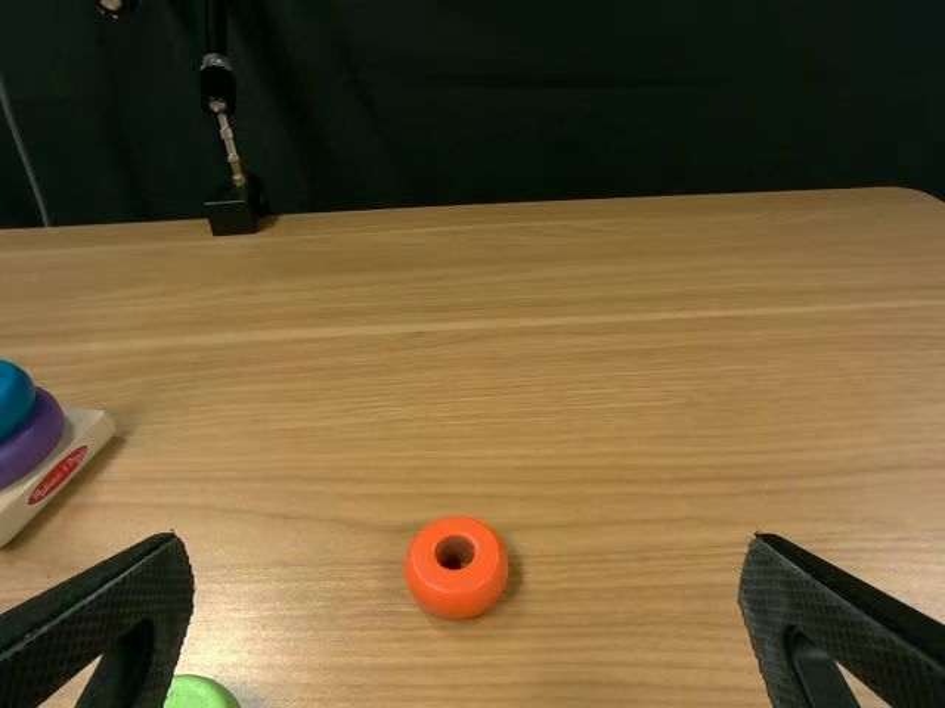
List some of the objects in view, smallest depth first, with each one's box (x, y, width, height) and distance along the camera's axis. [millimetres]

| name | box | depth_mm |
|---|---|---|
| orange ring | [405, 516, 103, 104] | 250 |
| purple ring | [0, 386, 65, 102] | 293 |

